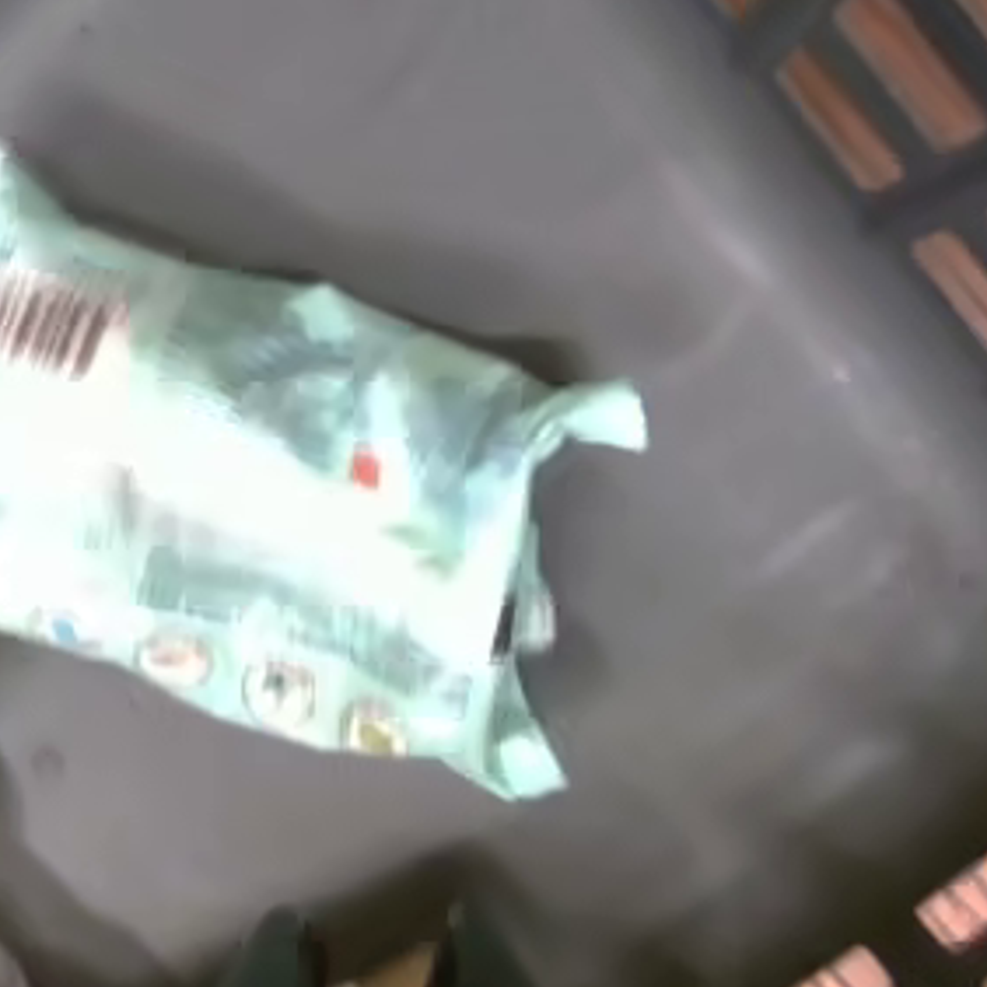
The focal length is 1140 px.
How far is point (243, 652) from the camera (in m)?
0.189
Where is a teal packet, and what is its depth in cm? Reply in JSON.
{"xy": [232, 516], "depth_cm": 18.5}
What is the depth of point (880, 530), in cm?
20.5
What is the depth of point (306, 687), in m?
0.189
